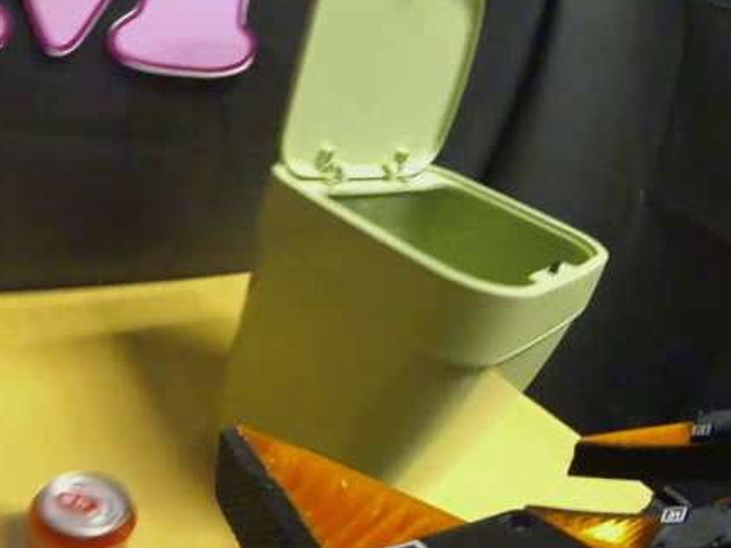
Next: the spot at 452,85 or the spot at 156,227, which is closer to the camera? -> The spot at 452,85
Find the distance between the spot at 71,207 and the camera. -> Around 18.9 in
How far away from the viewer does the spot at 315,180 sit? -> Around 14.6 in
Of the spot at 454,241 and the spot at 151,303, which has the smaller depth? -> The spot at 454,241
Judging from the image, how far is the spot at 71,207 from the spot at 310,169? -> Around 10.9 in
